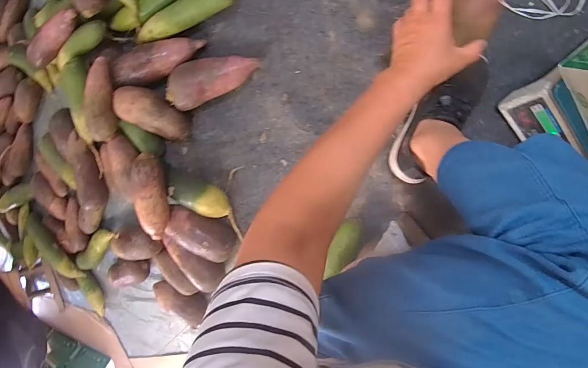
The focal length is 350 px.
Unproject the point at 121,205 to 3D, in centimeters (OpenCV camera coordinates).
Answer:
(-41.7, 4.4, 76.5)

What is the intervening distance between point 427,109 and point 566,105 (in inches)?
9.00

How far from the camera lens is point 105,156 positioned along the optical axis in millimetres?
663

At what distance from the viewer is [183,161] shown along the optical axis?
68.3 centimetres

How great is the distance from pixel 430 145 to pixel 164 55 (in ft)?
1.52

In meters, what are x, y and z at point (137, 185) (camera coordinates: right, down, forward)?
(-0.294, -0.001, 0.609)

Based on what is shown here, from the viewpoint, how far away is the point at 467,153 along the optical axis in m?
0.35

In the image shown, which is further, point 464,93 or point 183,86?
point 183,86

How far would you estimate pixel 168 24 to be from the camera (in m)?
0.54

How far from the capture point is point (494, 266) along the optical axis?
22.9cm

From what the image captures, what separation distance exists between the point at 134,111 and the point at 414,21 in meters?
0.47

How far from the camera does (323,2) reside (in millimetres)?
530

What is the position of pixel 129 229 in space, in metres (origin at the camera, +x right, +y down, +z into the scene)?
(-0.384, 0.095, 0.739)

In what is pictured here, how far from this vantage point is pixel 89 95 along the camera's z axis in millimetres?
548

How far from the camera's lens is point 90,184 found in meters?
0.66

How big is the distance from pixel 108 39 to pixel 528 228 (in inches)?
28.96

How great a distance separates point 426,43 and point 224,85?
13.62 inches

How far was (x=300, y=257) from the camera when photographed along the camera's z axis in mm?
276

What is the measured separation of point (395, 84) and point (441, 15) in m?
0.11
